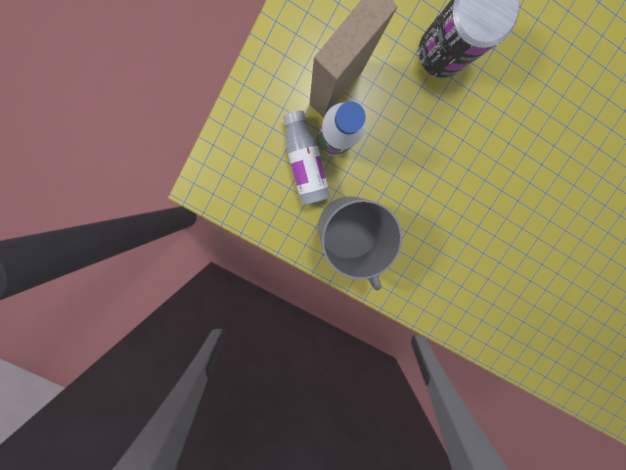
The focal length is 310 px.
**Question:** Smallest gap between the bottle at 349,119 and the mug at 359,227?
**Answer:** 6 centimetres

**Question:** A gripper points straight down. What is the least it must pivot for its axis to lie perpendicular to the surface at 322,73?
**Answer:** 90°

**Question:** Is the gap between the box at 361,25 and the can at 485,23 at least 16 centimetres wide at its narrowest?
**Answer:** no

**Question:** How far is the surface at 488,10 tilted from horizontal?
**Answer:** 0°

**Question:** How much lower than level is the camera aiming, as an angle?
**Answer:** 80°

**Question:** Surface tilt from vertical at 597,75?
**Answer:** 90°

